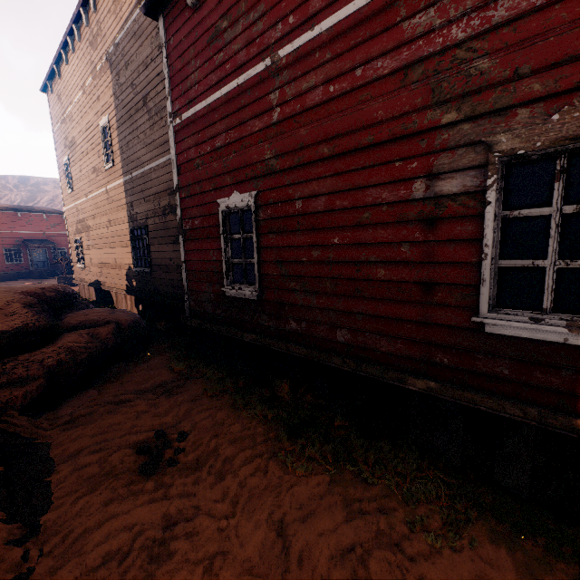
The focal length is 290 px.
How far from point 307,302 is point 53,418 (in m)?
4.30

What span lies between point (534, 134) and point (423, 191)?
0.89m

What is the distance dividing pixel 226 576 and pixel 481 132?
13.8 ft

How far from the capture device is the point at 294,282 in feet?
14.0

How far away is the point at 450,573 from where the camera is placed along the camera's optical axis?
2191 mm

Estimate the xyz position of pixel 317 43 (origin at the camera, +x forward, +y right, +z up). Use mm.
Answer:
(3477, 331, 2961)

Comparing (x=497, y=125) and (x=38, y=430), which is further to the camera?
(x=38, y=430)

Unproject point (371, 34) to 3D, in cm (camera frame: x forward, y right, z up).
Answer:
(305, 85, 268)

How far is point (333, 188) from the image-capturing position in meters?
3.60

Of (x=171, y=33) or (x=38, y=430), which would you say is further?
(x=171, y=33)

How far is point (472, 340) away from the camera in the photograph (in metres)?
2.81

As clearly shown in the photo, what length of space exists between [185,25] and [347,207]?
15.8 feet

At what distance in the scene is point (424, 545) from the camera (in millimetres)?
2391

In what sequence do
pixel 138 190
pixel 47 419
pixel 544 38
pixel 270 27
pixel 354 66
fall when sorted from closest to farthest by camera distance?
pixel 544 38 < pixel 354 66 < pixel 270 27 < pixel 47 419 < pixel 138 190

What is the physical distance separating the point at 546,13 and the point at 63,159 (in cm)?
1910

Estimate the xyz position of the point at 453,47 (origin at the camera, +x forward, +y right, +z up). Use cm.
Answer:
(260, 147, 218)

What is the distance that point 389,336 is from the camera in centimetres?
339

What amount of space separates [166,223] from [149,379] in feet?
15.5

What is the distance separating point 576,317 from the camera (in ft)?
7.63

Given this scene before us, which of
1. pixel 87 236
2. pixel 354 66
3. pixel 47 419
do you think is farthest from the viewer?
pixel 87 236

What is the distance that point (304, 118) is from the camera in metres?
3.77

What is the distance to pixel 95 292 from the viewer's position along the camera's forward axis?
14766mm

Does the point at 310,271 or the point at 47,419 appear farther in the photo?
the point at 47,419
